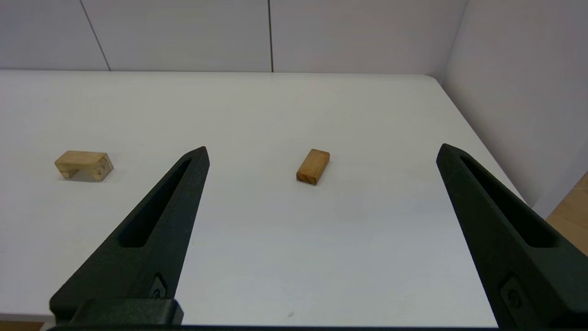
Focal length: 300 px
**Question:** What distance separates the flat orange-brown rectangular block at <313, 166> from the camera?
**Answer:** 14.9 in.

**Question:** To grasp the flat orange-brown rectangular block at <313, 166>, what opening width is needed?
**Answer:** 1.2 in.

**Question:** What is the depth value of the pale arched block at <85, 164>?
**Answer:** 14.6 in.

